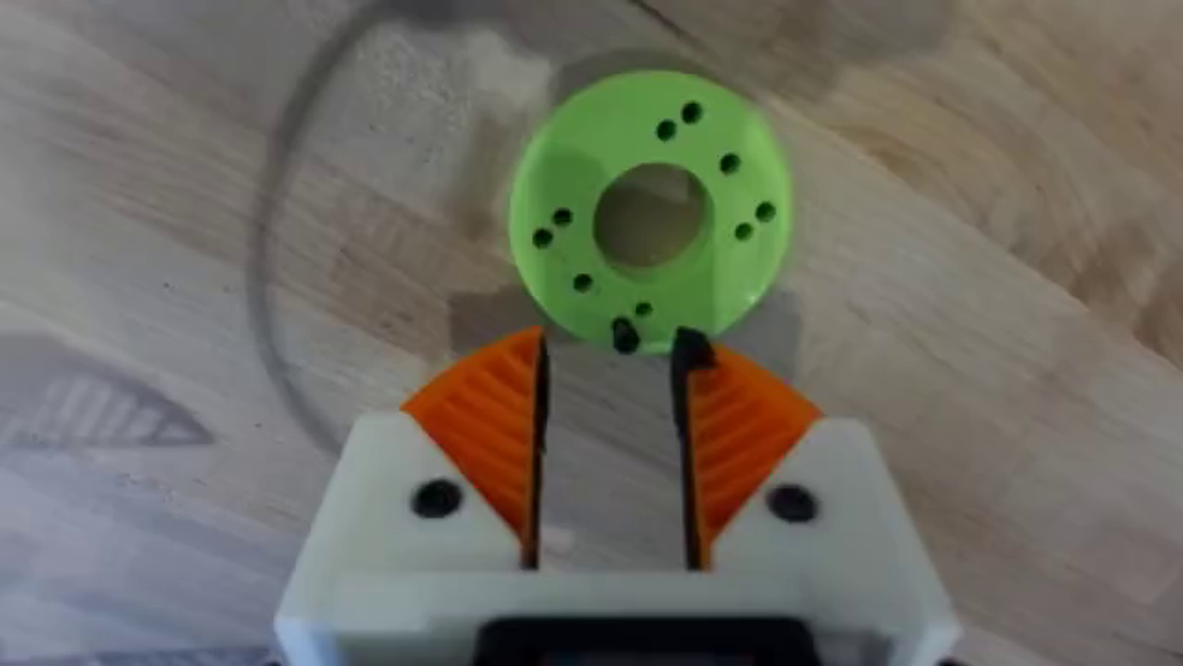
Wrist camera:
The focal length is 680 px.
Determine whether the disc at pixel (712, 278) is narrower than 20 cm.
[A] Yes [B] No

A

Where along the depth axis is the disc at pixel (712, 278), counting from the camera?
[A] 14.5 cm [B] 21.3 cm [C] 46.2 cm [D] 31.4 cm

B

